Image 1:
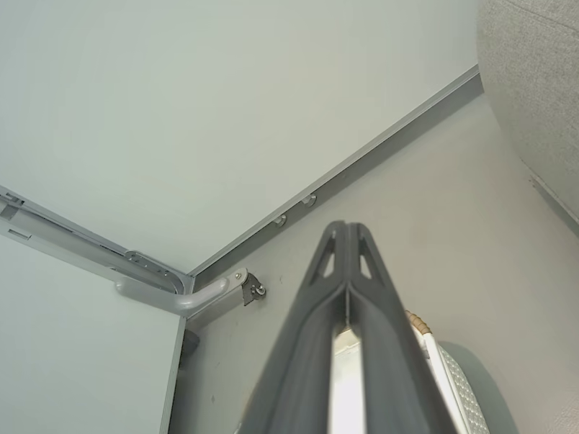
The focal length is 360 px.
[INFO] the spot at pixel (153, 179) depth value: 773 millimeters
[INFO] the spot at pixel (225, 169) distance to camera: 762 millimeters
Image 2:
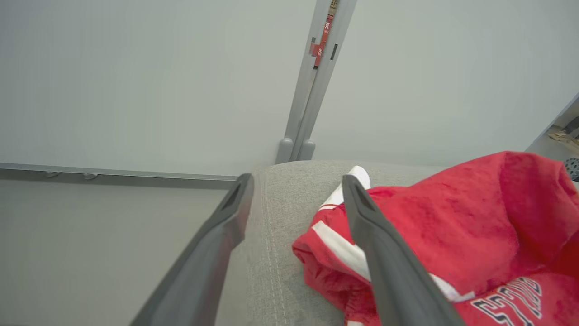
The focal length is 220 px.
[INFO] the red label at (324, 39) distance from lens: 500 millimeters
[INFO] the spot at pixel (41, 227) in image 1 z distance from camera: 790 millimeters
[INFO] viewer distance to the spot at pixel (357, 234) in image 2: 87 millimeters
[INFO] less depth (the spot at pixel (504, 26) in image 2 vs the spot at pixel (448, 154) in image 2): the spot at pixel (504, 26) in image 2
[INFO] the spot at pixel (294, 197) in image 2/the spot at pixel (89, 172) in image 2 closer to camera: the spot at pixel (294, 197) in image 2
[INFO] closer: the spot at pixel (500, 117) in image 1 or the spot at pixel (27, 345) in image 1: the spot at pixel (500, 117) in image 1
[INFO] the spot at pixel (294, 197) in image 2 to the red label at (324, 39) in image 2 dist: 389 millimeters
